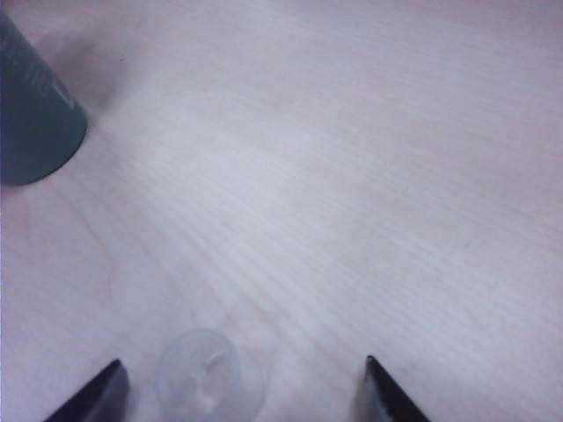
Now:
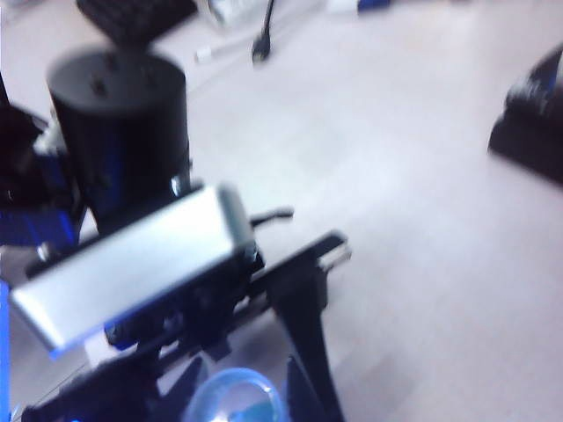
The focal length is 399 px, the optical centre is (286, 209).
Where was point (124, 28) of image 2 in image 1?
out of view
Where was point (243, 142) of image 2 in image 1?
out of view
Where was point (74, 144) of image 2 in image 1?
moved
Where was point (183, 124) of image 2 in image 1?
moved
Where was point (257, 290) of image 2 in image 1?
out of view
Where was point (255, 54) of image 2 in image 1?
out of view
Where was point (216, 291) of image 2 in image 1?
out of view
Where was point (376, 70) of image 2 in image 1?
out of view
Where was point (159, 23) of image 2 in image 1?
out of view
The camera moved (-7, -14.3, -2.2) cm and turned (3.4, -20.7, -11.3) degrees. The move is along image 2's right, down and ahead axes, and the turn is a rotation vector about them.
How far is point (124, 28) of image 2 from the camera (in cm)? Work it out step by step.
In image 1: out of view, so can't triangulate
Depth ≈ 59.3 cm
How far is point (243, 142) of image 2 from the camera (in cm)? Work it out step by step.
In image 1: out of view, so can't triangulate
Depth ≈ 39.8 cm
